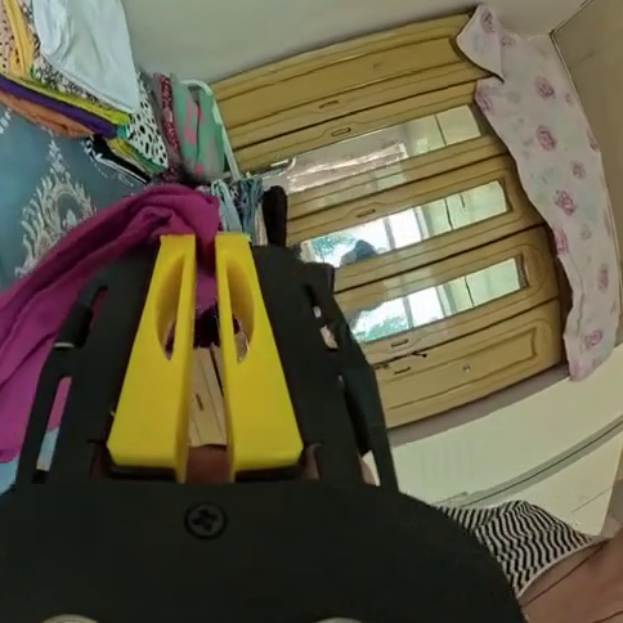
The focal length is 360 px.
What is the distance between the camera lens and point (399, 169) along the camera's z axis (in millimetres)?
1817

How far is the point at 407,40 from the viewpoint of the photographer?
1654 mm

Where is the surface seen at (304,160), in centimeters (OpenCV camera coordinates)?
(-1.2, -77.7, 178.3)

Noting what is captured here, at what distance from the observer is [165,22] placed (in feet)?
3.263

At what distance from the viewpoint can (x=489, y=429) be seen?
6.750 feet

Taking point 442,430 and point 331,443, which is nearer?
point 331,443

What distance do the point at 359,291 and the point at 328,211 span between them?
44.4cm

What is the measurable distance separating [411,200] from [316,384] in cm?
194.0

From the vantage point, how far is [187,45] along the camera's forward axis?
1.214 meters

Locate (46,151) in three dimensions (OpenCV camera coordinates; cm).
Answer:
(-53.2, -32.1, 54.9)

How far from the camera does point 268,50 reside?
1538 mm

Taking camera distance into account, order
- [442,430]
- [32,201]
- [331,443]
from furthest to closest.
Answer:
[442,430] → [32,201] → [331,443]

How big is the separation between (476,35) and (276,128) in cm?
135.3

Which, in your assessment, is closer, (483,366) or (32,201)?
(32,201)

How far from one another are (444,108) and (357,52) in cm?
56.4

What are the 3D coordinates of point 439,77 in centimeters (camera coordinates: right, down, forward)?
(78.5, -121.3, 170.2)

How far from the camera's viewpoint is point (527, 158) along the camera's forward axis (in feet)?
5.811

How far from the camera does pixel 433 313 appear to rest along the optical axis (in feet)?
6.440

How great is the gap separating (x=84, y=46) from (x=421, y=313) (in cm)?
187.5

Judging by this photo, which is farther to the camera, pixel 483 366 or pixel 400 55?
pixel 483 366

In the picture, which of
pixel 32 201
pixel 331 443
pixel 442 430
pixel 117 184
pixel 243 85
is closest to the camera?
pixel 331 443

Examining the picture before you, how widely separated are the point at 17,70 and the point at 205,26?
43.03 inches

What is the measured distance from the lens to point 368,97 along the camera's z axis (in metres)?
1.698
